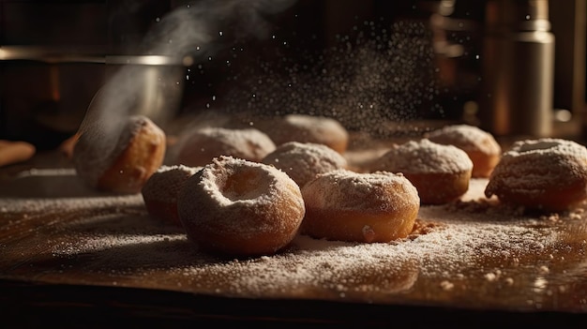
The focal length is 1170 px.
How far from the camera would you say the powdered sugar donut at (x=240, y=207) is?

671 millimetres.

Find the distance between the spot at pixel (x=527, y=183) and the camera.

787 millimetres.

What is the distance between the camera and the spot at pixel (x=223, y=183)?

704 millimetres.

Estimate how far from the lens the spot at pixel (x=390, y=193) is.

713 millimetres.

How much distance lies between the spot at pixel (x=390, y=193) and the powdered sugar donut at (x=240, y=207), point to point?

99 millimetres.

